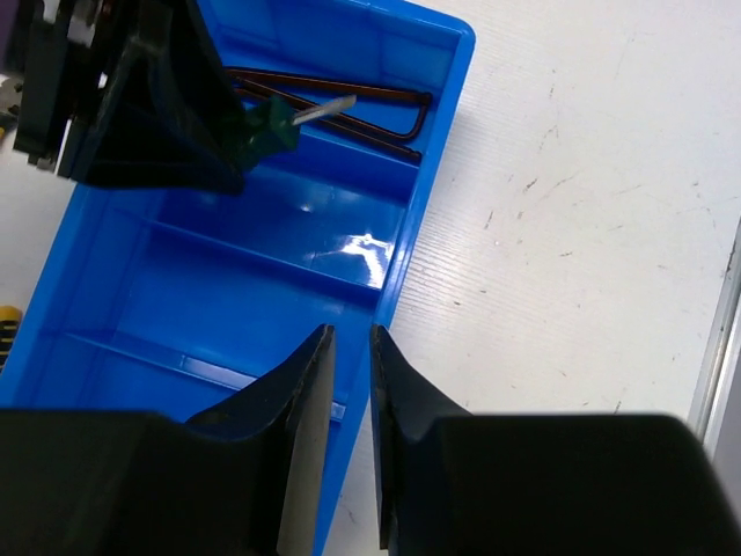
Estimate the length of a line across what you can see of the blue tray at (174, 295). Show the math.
Physical span ≈ 18.9 cm
Edge pixels: (98, 190), (400, 291)
Apparent span = √((400 - 98)² + (291 - 190)²) = 318 px
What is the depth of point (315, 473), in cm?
10.0
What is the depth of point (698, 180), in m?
0.353
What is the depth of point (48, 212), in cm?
34.2
